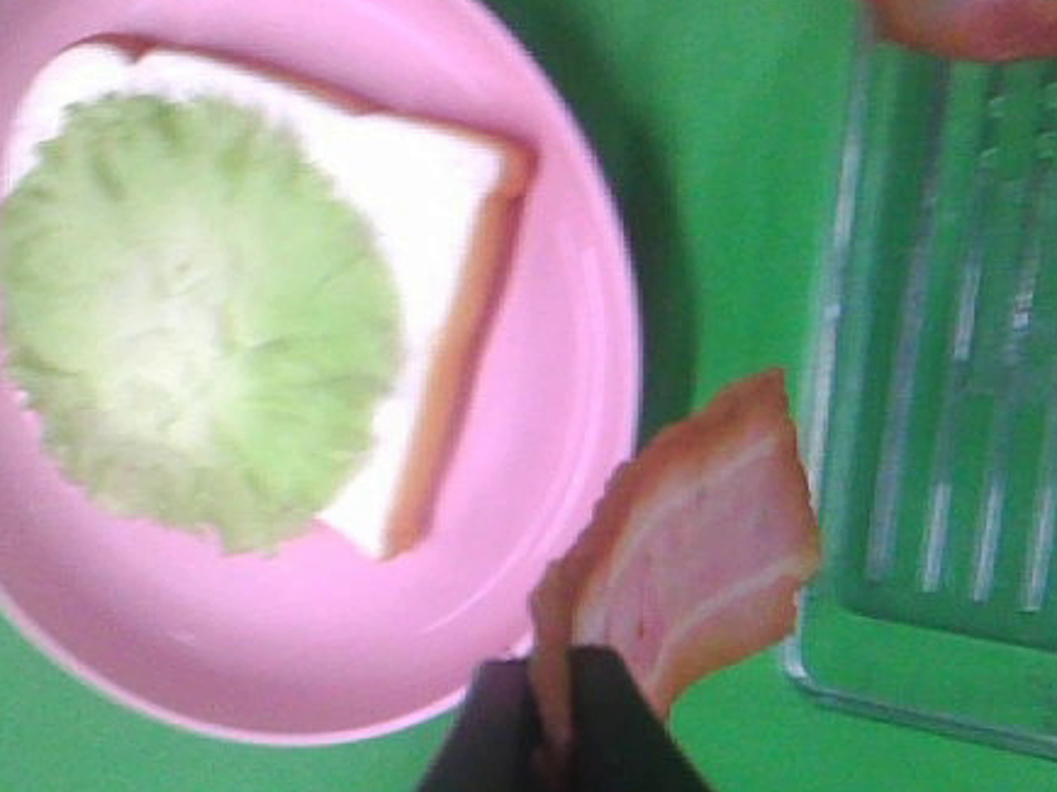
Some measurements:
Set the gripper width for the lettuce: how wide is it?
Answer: Best guess: 11.2 cm.
